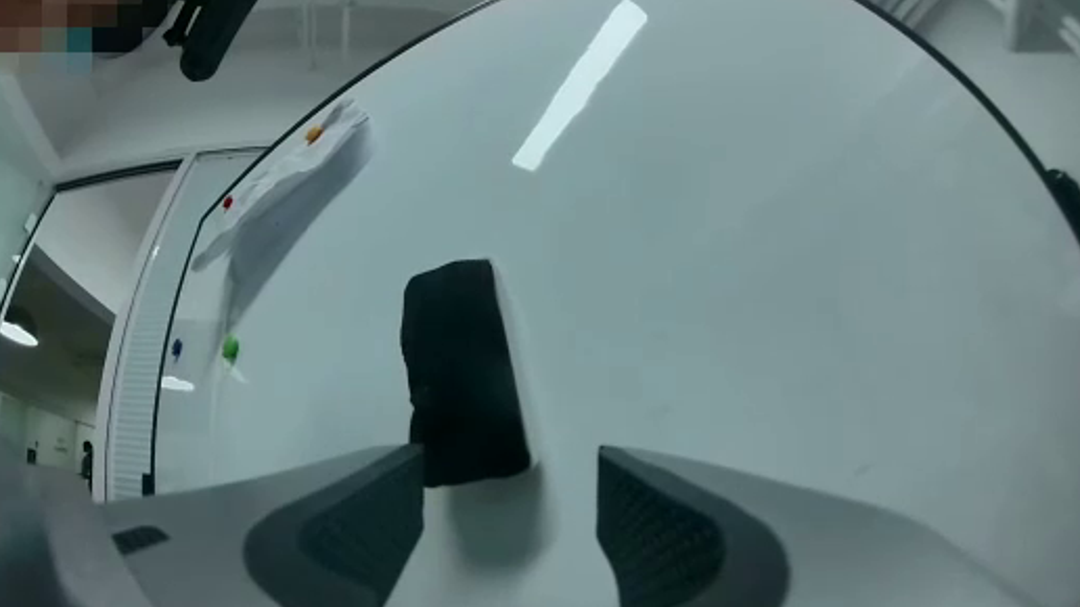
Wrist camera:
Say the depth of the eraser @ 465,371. Looks like 5.5 inches.
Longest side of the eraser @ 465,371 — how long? 4.2 inches or so.
